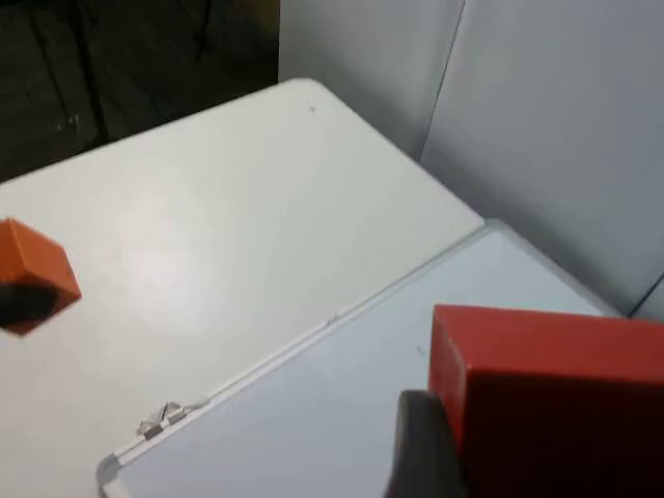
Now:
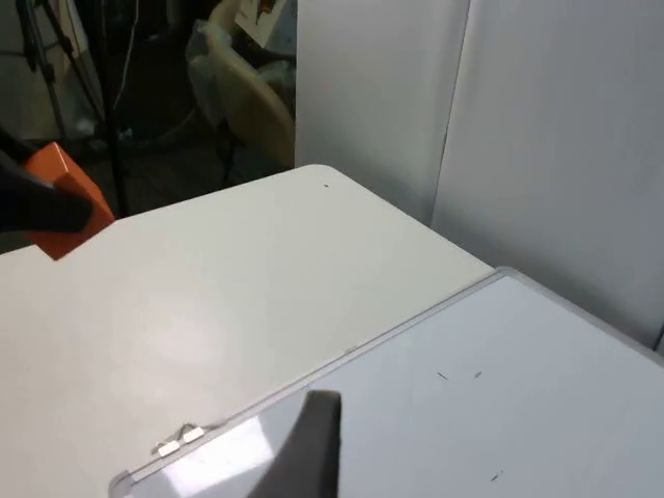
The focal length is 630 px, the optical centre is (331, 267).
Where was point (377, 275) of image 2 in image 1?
[363, 226]
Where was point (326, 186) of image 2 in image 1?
[313, 109]
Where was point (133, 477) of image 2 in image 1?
[119, 461]
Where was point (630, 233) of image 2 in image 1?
[626, 208]
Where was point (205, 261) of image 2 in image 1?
[185, 206]
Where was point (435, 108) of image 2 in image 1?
[436, 35]
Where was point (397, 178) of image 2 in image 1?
[391, 101]
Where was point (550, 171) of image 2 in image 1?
[553, 128]
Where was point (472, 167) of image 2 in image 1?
[471, 106]
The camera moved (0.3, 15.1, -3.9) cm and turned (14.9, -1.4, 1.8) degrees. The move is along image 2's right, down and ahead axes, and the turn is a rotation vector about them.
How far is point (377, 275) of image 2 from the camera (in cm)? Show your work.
Match in image 1: (363, 226)
Lens distortion: small
With the camera's turn undone = (363, 226) rotated by (-14.9, 1.4, -1.8) degrees = (381, 390)
Shift in y = 390 - 275 = 115 px
Pixels from centre = 390 - 267 = 123 px
Depth = (focal length × move down - pixels from centre × move ahead) / shift = (630 × 15.1 - 123 × (-3.9)) / 115 = (9513 - (-479.7)) / 115 = 9992.7 / 115 = 86.9 cm
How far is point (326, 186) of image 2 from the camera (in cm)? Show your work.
Match in image 1: (313, 109)
Lens distortion: small
With the camera's turn undone = (313, 109) rotated by (-14.9, 1.4, -1.8) degrees = (327, 276)
Shift in y = 276 - 186 = 90 px
Pixels from centre = 276 - 267 = 9 px
Depth = (focal length × move down - pixels from centre × move ahead) / shift = (630 × 15.1 - 9 × (-3.9)) / 90 = (9513 - (-35.1)) / 90 = 9548.1 / 90 = 106.1 cm
